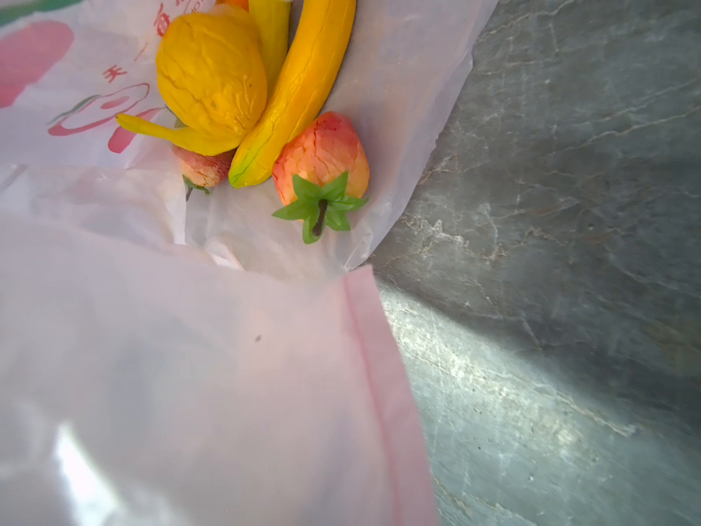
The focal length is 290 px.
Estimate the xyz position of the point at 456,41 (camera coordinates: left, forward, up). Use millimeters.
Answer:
(-56, 152, 110)

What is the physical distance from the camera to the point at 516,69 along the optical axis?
136 mm

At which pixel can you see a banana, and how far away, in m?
[308,77], 0.182 m

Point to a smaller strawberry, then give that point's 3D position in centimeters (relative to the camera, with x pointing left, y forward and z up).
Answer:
[203,169], at (12.0, 24.1, 7.2)

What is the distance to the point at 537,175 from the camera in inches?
5.20

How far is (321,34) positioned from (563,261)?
0.176 m

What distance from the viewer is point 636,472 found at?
0.115 meters

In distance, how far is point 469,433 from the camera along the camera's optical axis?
0.155 m

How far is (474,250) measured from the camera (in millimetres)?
151

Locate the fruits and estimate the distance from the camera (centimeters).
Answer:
[266,123], 19.2 centimeters

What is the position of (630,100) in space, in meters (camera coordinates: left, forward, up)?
(-0.110, 0.112, 0.060)

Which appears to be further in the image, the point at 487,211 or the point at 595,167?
the point at 487,211

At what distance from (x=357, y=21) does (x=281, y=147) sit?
0.092 m

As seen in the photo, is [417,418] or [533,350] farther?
[417,418]

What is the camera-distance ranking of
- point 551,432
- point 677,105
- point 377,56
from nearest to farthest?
point 677,105, point 551,432, point 377,56

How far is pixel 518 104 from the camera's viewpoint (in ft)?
0.446

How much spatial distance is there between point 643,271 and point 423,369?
0.348 ft

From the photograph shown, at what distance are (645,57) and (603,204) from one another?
53 mm

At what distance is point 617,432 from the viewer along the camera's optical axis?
11.9 centimetres

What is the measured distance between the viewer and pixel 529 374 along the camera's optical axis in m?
0.137
